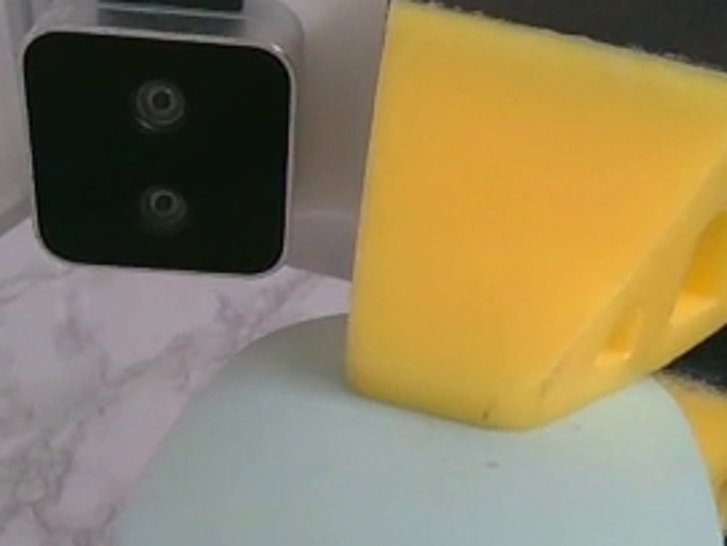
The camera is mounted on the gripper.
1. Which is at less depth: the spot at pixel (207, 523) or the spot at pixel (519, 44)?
Of the spot at pixel (207, 523) and the spot at pixel (519, 44), the lower depth value goes to the spot at pixel (207, 523).
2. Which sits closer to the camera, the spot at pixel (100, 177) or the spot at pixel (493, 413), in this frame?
In this photo, of the spot at pixel (100, 177) and the spot at pixel (493, 413), the one closer to the camera is the spot at pixel (493, 413).
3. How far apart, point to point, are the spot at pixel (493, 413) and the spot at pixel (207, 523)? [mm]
The actual distance between the spot at pixel (493, 413) and the spot at pixel (207, 523) is close to 23 mm.
